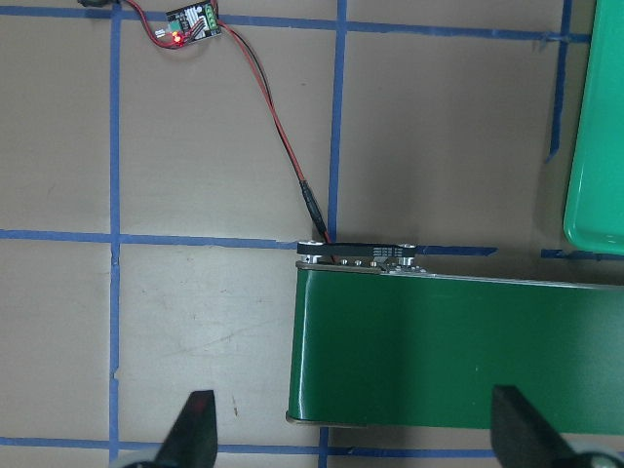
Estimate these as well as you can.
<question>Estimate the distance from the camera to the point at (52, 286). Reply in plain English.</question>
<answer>Roughly 0.50 m.</answer>
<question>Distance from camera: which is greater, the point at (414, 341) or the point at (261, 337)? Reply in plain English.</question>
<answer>The farther one is the point at (261, 337).</answer>
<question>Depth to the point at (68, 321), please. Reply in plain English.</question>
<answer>Estimated at 0.50 m.</answer>
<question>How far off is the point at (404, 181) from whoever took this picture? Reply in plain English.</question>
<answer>Depth: 0.50 m.</answer>
